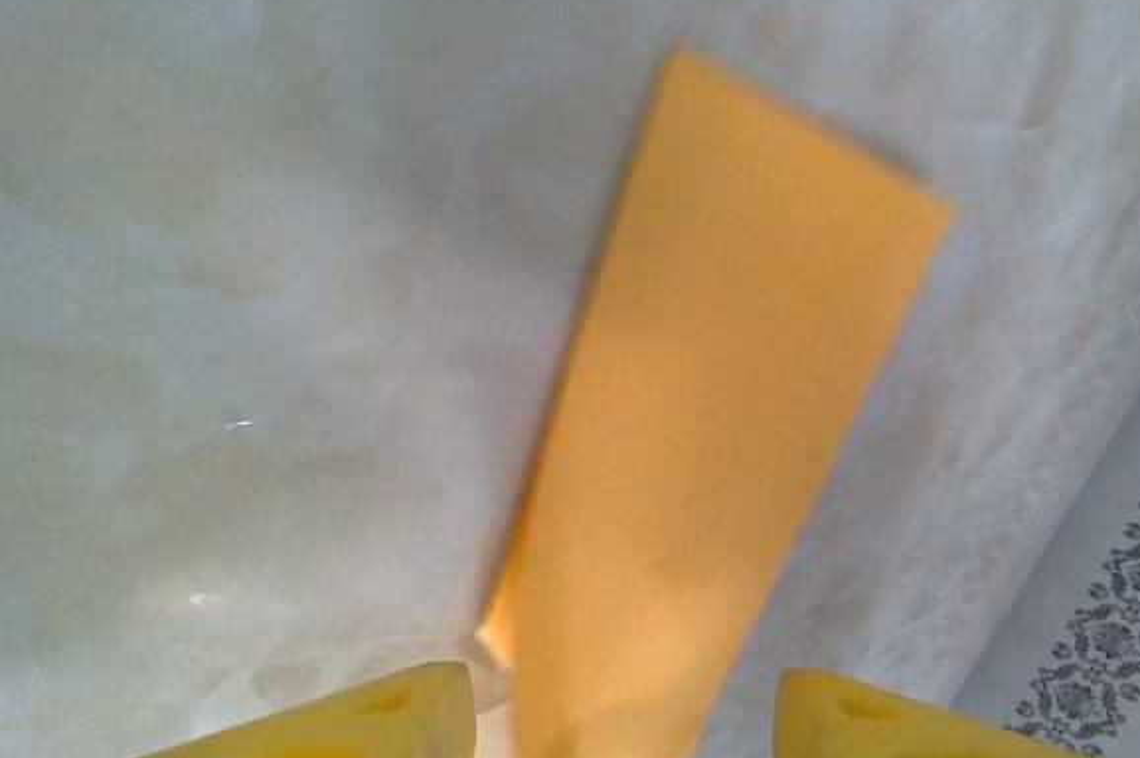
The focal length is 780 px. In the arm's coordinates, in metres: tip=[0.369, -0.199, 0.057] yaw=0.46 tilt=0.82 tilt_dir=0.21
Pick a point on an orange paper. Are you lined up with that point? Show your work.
Orange paper: at (761, 267)
Where the gripper would land, going straight down: (425, 533)
Gap right in the image ≈ 0.076 m
Gap up in the image ≈ 0.019 m
Image right, in the arm's axes = (cos(yaw), sin(yaw)) = (cos(0.46), sin(0.46)) = (0.896, 0.444)
Image up, in the arm's axes = (-sin(yaw), cos(yaw)) = (-0.444, 0.896)
Move = gap right × image right + gap up × image up = 0.076 × (0.896, 0.444) + 0.019 × (-0.444, 0.896) = (0.060, 0.051) m
Target = tip + move = (0.369, -0.199) + (0.060, 0.051) = (0.429, -0.148) m
Distance to move = √(0.060² + 0.051²) = 0.079 m
Lined up (within 0.02 m)? 0.079 ≥ 0.02, so no
